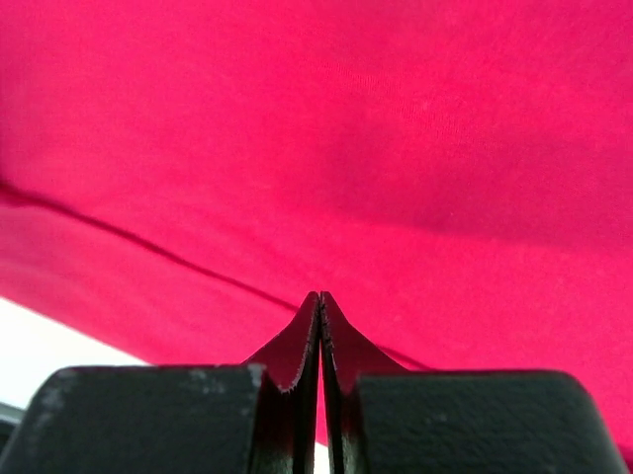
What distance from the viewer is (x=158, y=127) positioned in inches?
7.19

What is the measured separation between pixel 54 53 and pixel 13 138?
0.210ft

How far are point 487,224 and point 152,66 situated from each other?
0.160 meters

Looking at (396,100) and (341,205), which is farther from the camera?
(341,205)

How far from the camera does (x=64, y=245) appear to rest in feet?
0.795

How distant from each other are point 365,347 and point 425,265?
10.2cm

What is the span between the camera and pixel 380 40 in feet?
0.460

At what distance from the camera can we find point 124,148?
0.194 m

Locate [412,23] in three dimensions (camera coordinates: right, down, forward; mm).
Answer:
(31, -77, 135)

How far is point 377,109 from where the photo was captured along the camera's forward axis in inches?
6.04

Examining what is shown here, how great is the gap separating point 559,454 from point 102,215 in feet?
0.806

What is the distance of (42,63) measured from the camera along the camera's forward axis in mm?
180

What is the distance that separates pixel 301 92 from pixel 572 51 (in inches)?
3.80

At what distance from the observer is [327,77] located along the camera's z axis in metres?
0.152

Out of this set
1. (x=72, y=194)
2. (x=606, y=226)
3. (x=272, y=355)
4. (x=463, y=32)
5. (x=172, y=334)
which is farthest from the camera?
(x=172, y=334)

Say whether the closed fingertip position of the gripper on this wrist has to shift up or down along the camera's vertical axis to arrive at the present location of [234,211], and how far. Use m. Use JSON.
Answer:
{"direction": "up", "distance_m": 0.034}

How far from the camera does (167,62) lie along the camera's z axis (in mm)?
165

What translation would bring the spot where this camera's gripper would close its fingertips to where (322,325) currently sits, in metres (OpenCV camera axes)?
(0.001, 0.005, -0.041)

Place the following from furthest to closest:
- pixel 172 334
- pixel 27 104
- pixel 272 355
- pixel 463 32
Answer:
1. pixel 172 334
2. pixel 27 104
3. pixel 463 32
4. pixel 272 355

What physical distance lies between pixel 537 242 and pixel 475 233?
26 mm

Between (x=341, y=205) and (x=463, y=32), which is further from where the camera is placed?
(x=341, y=205)

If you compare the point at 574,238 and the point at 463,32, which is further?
the point at 574,238

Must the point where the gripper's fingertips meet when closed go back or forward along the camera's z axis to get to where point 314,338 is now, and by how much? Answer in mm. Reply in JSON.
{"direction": "back", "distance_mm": 50}

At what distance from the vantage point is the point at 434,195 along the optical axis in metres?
0.166

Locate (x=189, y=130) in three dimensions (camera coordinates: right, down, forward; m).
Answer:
(-0.063, -0.052, 0.179)

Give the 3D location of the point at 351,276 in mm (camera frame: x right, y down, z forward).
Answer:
(14, 17, 200)

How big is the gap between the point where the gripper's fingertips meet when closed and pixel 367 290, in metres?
0.059
